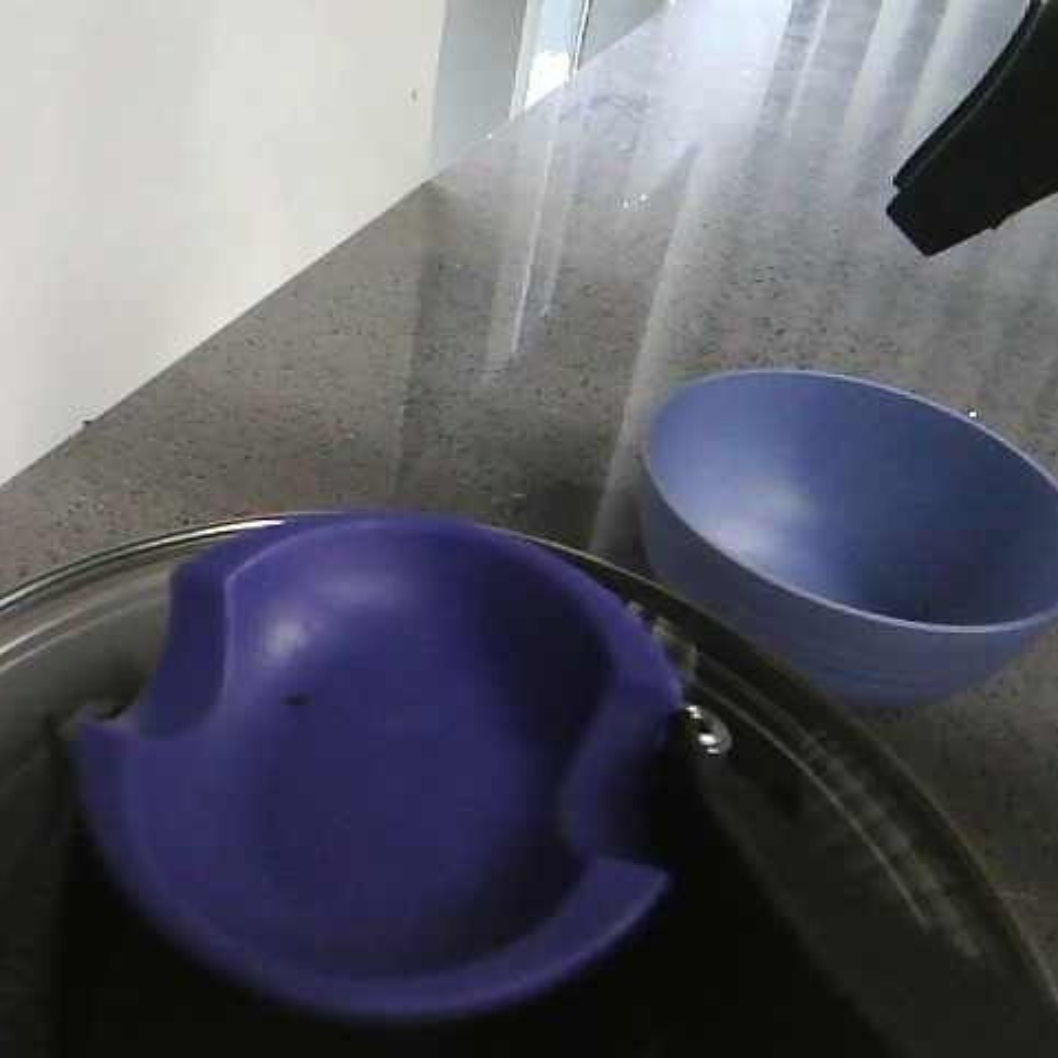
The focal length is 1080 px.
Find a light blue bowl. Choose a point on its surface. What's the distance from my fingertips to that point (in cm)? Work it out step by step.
Where the fingertips would meet: pixel (383, 793), depth ≈ 11.6 cm
Light blue bowl: pixel (873, 534), depth ≈ 43.4 cm
Forward = object depth - fingertip depth = 43.4 - 11.6 = 31.8 cm
Right of the fingertips ≈ 19.4 cm
Down from the fingertips ≈ -1.3 cm
Straight-line distance = √(forward² + right² + down²) = √(31.8² + 19.4² + (-1.3)²) = 37.3 cm
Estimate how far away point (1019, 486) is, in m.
0.408
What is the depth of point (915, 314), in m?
0.632
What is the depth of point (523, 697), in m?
0.113
